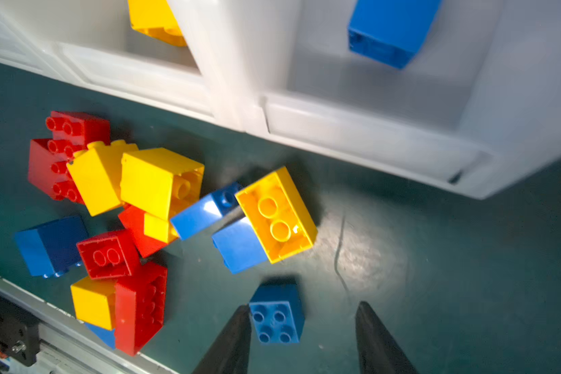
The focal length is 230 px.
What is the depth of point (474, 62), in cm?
11.6
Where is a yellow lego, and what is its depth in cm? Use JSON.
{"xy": [271, 201], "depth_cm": 14.4}
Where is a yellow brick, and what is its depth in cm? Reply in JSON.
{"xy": [162, 177], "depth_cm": 14.3}
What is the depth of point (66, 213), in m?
0.218
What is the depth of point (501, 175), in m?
0.089
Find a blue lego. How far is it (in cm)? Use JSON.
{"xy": [275, 304], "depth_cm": 16.0}
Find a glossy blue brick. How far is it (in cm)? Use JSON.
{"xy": [207, 211], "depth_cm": 14.2}
